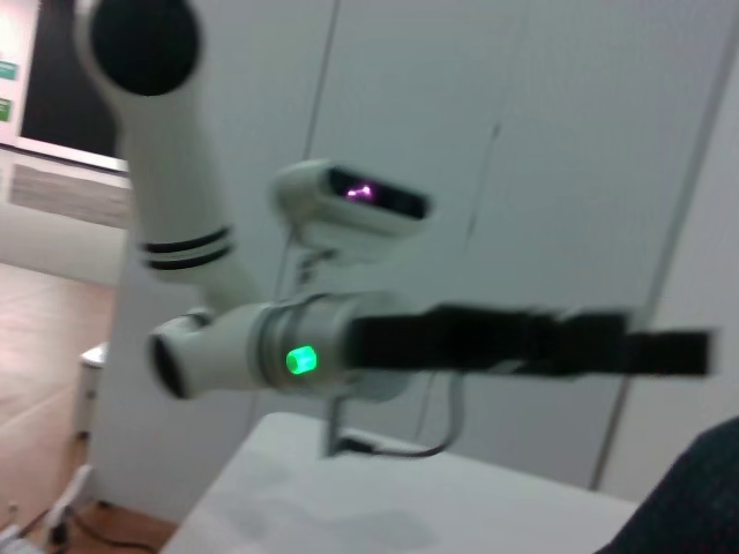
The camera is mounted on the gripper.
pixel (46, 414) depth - 2.13 metres.
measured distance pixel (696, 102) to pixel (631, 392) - 0.50 metres.
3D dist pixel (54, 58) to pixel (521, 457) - 4.51 metres.
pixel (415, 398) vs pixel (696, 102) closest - Pixel (696, 102).
